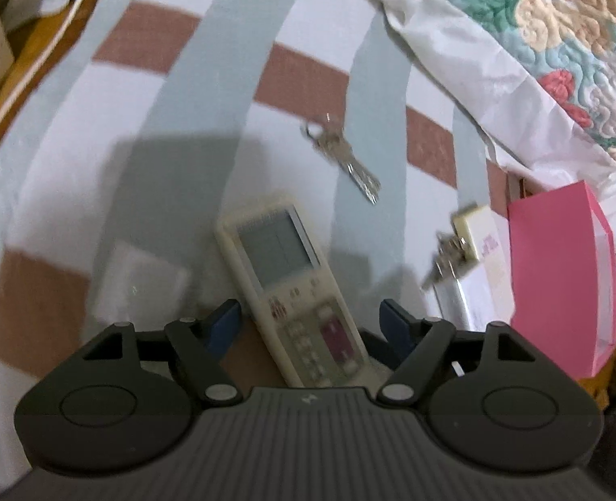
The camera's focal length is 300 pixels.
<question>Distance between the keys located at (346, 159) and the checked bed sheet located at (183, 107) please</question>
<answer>Approx. 12.0 centimetres</answer>
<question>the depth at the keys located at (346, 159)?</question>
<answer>Approx. 21.0 centimetres</answer>
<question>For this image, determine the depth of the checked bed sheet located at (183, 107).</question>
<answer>Approx. 16.6 centimetres</answer>
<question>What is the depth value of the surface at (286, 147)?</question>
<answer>Approx. 19.3 centimetres</answer>
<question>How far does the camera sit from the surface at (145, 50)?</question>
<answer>Approx. 15.6 centimetres</answer>
